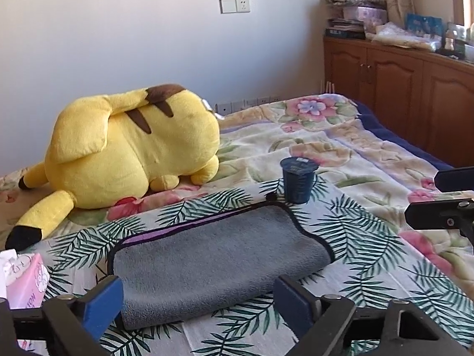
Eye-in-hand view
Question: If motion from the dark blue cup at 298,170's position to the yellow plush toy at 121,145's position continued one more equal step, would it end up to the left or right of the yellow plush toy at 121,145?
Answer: Left

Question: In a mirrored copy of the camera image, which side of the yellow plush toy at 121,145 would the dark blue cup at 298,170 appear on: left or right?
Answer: Left

